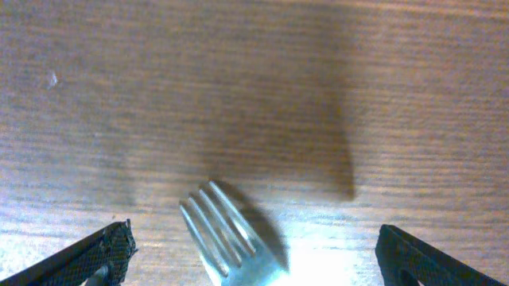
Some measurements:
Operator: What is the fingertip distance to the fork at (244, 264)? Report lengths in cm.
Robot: 2.4
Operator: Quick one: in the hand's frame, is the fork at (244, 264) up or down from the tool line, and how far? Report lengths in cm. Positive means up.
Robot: -2.3
